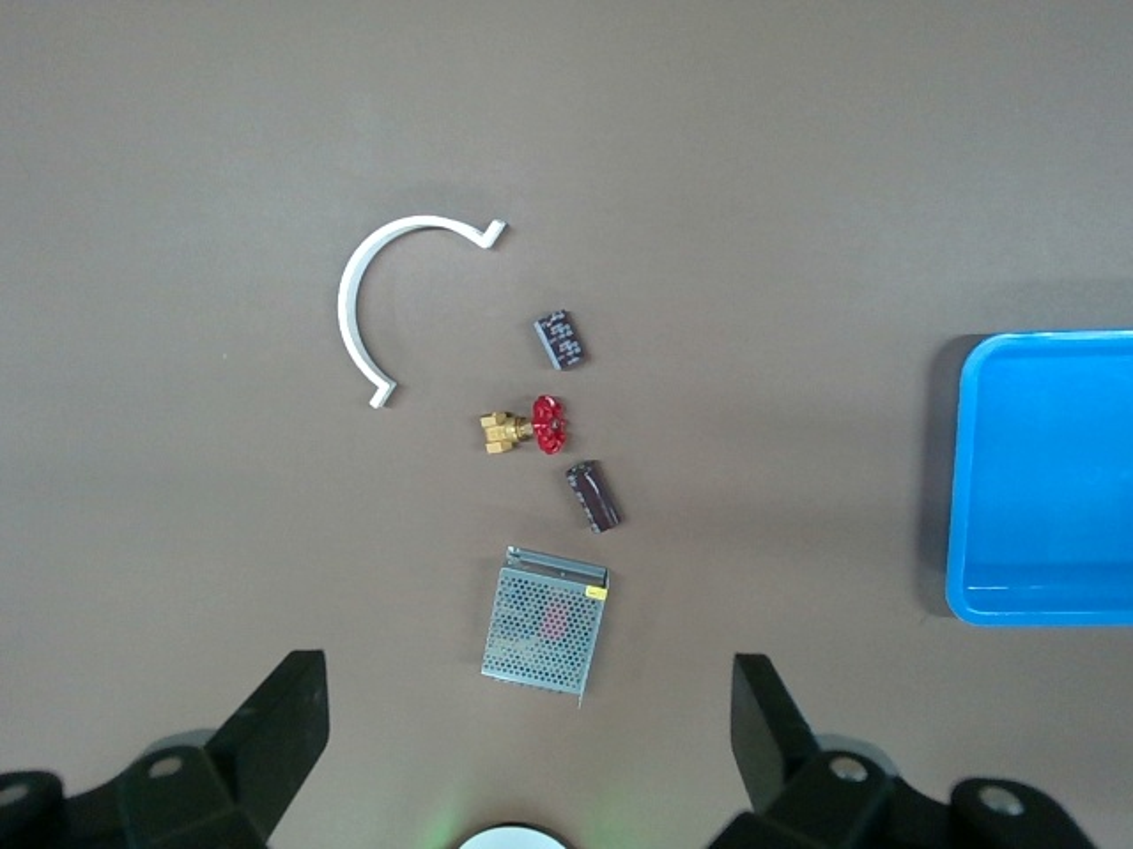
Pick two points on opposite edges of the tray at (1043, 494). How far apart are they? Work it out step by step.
Real size ≈ 26.3 cm
Edges: (1039, 333), (1039, 625)
Size in pixels = 625 - 333 = 292 px
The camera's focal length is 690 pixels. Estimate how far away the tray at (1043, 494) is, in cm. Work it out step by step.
Distance from the camera = focal length * real size / size in pixels = 690 * 26.3 / 292 = 62.1 cm
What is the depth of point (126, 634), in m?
0.697
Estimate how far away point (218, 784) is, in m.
0.100
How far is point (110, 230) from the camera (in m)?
0.625
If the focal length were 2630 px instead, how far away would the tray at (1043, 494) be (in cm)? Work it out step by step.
Distance from the camera = focal length * real size / size in pixels = 2630 * 26.3 / 292 = 236.9 cm
